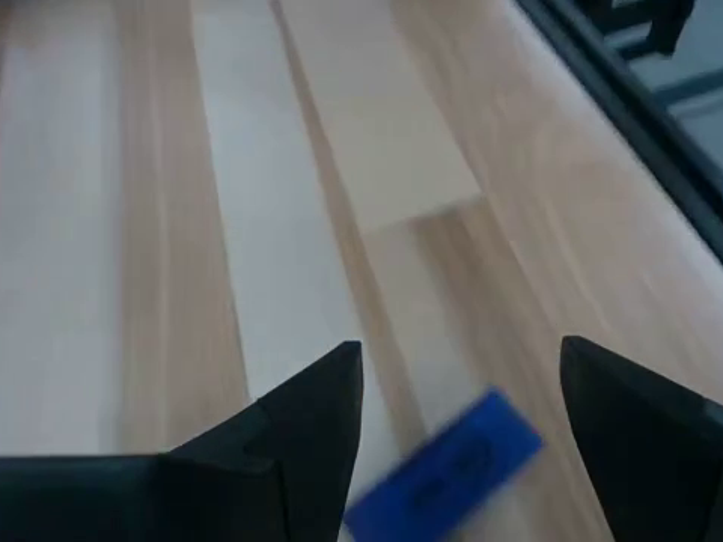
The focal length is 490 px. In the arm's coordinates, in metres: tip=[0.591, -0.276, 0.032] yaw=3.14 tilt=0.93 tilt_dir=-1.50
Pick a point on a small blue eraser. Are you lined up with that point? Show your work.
Small blue eraser: at (446, 479)
Going straight down, the gripper lands at: (463, 397)
Error right in the picture ≈ -0.005 m
Error up in the picture ≈ -0.021 m
Picture right, in the arm's axes = (cos(yaw), sin(yaw)) = (cos(3.14), sin(3.14)) = (-1.000, 0.002)
Picture up, in the arm's axes = (-sin(yaw), cos(yaw)) = (-0.002, -1.000)
Move = error right * picture right + error up * picture up = -0.005 * (-1.000, 0.002) + (-0.021) * (-0.002, -1.000) = (0.005, 0.021) m
Goal = tip + move = (0.591, -0.276) + (0.005, 0.021) = (0.596, -0.255) m
Distance to move = sqrt(0.005^2 + 0.021^2) = 0.022 m
Lined up (within 0.02 m)? 0.022 >= 0.02, so no
